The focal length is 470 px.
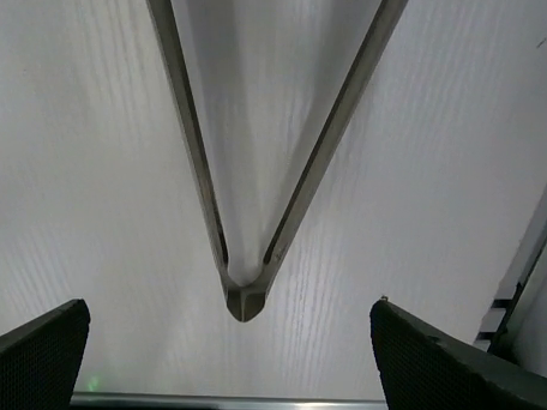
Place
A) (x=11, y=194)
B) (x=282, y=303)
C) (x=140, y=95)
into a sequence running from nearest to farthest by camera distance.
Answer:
(x=140, y=95) < (x=11, y=194) < (x=282, y=303)

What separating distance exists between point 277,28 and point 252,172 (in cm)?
6.1

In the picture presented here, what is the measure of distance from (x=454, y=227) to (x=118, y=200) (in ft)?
0.521

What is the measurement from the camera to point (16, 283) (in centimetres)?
24.4

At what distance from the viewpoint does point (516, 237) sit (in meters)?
0.235

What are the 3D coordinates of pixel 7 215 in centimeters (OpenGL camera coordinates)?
(-12.9, -0.5, -21.8)

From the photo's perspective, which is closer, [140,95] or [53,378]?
[53,378]

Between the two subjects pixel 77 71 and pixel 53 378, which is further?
pixel 77 71

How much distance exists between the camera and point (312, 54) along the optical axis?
7.07 inches

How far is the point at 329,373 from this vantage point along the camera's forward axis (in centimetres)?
29.6

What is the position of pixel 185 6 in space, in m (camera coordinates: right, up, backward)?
(-0.031, 0.070, -0.168)

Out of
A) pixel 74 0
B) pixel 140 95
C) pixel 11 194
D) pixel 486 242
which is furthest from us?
pixel 486 242

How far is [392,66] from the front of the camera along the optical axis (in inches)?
7.23

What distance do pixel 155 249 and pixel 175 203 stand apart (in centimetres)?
3.2

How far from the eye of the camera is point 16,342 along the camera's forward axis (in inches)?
3.72

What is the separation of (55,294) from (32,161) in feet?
0.281

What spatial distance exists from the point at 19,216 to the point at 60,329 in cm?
12.3

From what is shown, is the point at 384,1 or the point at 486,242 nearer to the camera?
the point at 384,1

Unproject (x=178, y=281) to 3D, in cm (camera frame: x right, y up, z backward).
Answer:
(-5.1, -4.1, -24.5)

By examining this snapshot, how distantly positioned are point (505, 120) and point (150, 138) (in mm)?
145

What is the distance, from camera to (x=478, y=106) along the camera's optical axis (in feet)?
0.636

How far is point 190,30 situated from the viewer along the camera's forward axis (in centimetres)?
17.3

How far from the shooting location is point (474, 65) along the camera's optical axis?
18.4 centimetres
